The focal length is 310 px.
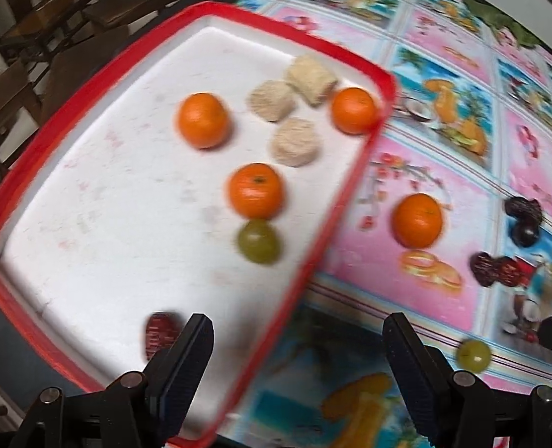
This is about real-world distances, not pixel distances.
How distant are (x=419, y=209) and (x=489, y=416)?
0.143 meters

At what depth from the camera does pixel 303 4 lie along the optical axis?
305 mm

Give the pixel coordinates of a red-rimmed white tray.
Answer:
[342,190]

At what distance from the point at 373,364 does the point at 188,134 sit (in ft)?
0.596

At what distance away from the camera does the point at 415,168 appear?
0.727ft

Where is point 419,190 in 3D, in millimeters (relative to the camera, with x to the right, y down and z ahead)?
(109, -26, 214)

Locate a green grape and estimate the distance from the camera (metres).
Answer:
(473, 353), 0.153 metres

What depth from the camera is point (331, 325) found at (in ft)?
0.566

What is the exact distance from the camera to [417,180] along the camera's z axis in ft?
0.712

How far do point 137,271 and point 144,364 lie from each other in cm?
5.5

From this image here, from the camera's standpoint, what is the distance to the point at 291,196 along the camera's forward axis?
19.8 centimetres

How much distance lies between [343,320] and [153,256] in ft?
0.396

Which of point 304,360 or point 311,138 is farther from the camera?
point 311,138

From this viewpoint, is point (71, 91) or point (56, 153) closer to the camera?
point (56, 153)

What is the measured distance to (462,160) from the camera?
0.759ft

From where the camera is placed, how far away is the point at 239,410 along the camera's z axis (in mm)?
149

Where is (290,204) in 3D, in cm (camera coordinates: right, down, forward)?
(0.9, -1.3, 19.5)

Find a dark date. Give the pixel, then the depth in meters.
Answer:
(159,335), 0.142 meters

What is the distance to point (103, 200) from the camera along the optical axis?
0.182 metres
